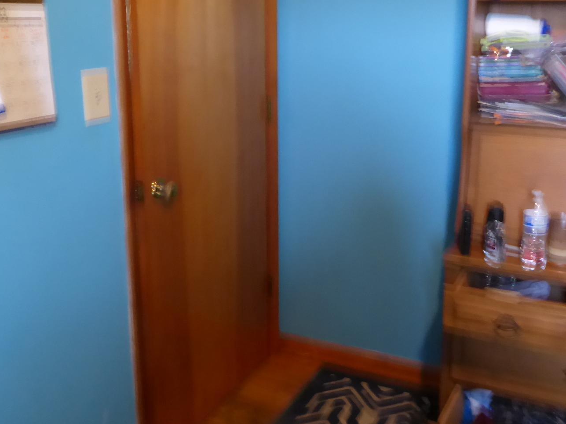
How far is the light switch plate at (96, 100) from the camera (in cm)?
157.4
